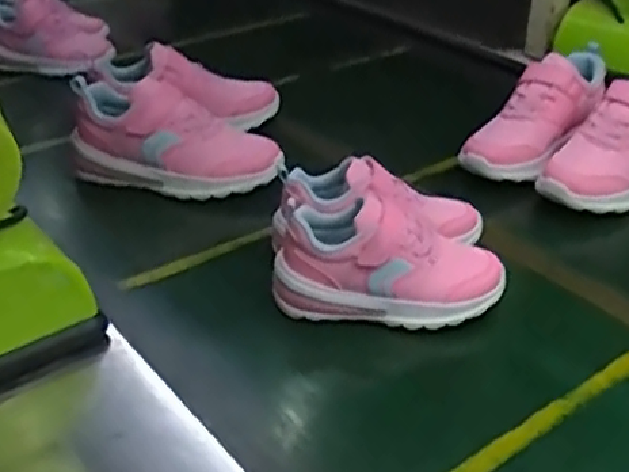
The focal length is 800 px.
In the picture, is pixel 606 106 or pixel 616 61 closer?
pixel 606 106

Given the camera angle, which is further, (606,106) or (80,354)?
(606,106)

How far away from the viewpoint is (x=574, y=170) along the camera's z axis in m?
0.820

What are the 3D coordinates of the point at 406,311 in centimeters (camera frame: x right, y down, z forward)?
(7.8, 6.4, 67.4)

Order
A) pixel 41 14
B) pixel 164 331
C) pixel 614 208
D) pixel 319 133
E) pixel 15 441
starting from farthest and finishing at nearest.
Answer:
pixel 319 133, pixel 41 14, pixel 614 208, pixel 164 331, pixel 15 441

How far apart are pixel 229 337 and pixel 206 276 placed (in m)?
0.078

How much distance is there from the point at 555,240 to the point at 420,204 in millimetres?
178

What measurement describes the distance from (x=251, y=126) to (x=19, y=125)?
1.471 ft

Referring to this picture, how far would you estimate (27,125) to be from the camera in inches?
49.26

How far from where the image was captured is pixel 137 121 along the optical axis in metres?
0.857

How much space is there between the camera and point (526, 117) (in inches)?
34.98

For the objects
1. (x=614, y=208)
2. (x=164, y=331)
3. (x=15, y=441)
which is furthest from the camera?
(x=614, y=208)

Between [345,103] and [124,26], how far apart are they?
0.393 m

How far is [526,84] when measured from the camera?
35.78 inches

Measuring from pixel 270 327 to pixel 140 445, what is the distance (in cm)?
21.0

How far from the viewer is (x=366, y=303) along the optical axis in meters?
0.675

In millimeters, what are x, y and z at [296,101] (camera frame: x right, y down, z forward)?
(-28, -209, 1229)

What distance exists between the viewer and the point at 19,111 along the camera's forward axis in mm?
1211

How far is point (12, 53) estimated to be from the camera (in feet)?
3.766

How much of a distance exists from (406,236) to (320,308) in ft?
0.312

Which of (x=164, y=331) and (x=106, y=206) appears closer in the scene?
(x=164, y=331)

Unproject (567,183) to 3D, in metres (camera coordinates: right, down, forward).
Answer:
(0.259, -0.053, 0.810)

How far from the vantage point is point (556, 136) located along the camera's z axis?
89.1 cm
